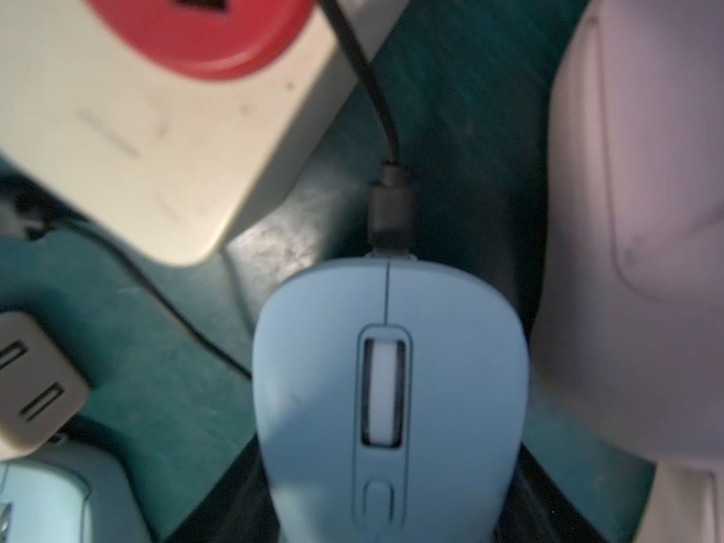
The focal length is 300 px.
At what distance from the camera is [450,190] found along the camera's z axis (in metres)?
0.074

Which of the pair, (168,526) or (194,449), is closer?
(194,449)

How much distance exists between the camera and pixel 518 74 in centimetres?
6.2

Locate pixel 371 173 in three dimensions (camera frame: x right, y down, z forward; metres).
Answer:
(0.003, -0.023, 0.075)

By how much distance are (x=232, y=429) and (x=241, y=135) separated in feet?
0.376

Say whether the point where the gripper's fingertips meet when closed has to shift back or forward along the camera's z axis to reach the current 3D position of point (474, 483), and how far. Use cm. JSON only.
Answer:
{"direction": "back", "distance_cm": 3.1}

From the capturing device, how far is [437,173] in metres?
0.073

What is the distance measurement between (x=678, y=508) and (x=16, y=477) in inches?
8.96

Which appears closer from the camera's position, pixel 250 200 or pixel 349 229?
pixel 250 200

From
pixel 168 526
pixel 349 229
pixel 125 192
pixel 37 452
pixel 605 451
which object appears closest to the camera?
pixel 125 192

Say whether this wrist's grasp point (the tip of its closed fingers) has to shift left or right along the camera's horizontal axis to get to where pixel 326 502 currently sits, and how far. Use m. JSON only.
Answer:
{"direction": "left", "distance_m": 0.017}

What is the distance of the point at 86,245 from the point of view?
9.7 cm

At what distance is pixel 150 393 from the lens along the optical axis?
0.123 meters

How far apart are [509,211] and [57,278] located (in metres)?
0.140

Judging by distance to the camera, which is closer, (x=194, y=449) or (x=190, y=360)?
(x=190, y=360)

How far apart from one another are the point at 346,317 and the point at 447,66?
2.16 inches

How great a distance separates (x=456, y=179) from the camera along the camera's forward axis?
0.073 m

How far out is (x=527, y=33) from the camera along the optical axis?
5.9 cm

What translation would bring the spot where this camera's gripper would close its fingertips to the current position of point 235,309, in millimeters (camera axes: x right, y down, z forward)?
(-50, -36, 3)

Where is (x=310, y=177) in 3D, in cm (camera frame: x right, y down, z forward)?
(-1.3, -2.3, 7.8)

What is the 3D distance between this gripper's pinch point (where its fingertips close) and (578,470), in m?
0.074

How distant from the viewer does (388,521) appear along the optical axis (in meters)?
0.068

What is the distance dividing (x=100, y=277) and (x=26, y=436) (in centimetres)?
5.2

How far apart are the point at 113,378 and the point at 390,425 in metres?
0.115

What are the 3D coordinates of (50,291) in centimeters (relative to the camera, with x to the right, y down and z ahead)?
(-10.4, 0.6, 10.7)

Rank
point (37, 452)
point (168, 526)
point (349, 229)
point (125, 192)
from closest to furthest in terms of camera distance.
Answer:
point (125, 192), point (349, 229), point (37, 452), point (168, 526)

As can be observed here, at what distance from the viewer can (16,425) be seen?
4.01 inches
